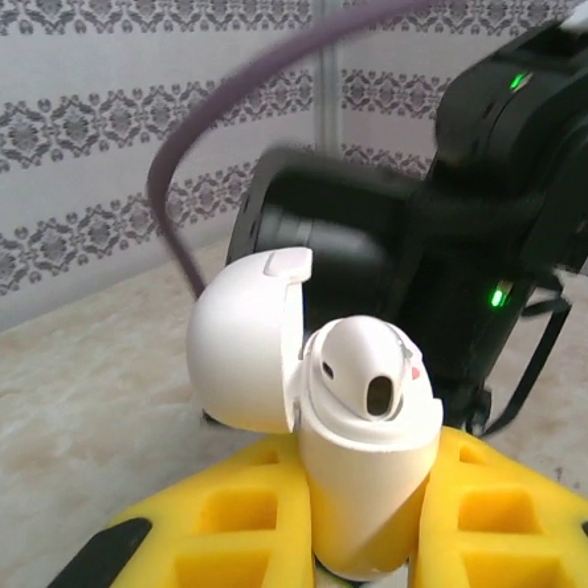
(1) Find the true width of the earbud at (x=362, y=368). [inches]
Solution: 0.5 in
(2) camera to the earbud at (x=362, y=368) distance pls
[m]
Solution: 0.070 m
